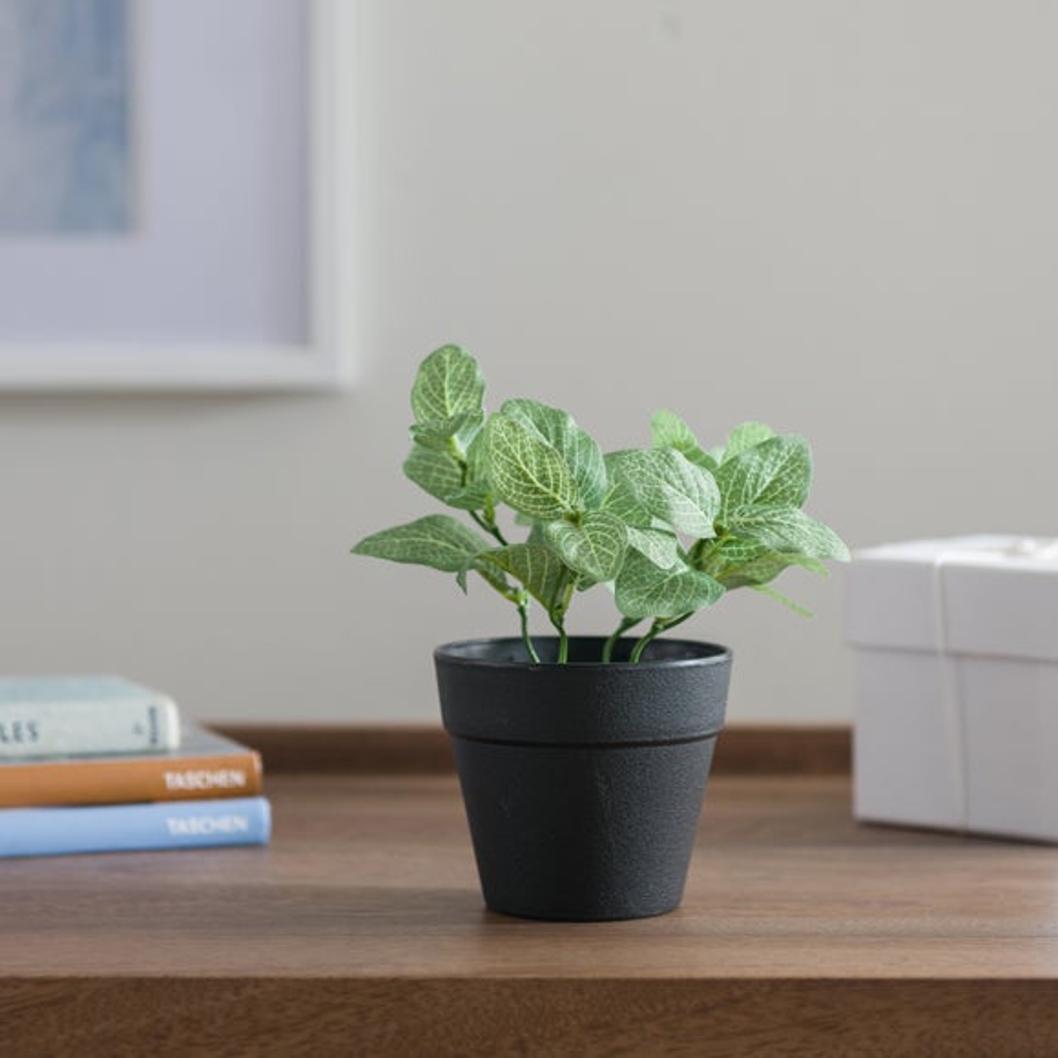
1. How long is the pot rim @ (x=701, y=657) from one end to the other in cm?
10.8 cm
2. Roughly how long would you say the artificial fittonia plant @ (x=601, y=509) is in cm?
15.6 cm
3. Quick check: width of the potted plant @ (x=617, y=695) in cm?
16.8 cm
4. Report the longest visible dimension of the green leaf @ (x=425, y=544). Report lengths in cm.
4.8 cm
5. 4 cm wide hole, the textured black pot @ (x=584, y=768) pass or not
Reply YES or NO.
NO
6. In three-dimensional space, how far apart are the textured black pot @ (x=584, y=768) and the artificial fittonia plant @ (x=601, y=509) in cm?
9.0 cm
